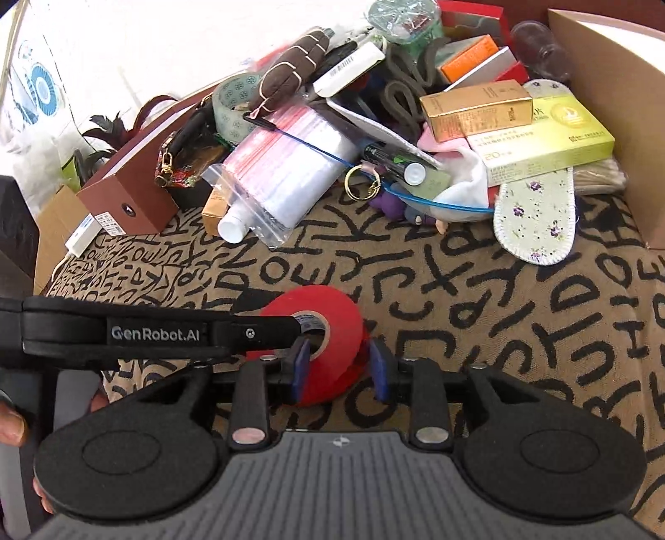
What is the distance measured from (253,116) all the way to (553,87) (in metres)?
0.306

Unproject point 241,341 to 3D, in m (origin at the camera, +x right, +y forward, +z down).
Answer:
(-0.039, 0.128, 0.031)

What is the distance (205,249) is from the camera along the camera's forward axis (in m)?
0.317

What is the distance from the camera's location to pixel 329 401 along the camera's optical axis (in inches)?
6.46

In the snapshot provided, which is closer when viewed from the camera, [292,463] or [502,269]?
[292,463]

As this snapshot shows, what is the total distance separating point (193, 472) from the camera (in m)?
0.043

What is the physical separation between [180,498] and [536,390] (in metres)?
0.086

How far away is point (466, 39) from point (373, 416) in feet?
1.217

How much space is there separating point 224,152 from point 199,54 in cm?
30.8

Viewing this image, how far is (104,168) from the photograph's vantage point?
1.421ft

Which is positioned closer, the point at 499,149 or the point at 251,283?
the point at 499,149

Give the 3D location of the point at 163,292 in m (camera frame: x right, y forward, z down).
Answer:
(-0.177, 0.294, 0.024)

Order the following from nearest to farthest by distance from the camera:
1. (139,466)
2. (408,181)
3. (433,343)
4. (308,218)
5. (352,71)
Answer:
(139,466)
(433,343)
(408,181)
(352,71)
(308,218)

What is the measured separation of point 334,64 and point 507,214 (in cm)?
24.7

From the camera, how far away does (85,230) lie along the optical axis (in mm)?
509

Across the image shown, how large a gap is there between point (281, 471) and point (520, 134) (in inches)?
9.51

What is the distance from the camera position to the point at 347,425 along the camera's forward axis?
153 millimetres

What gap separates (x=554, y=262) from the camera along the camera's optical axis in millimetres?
158

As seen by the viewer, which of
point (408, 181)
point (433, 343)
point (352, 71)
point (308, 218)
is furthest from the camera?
point (308, 218)

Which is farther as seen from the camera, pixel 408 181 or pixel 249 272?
pixel 249 272

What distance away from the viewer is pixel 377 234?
0.790 feet

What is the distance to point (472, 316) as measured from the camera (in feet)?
0.557

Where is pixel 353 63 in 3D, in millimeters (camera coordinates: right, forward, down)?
(16, 223, -174)
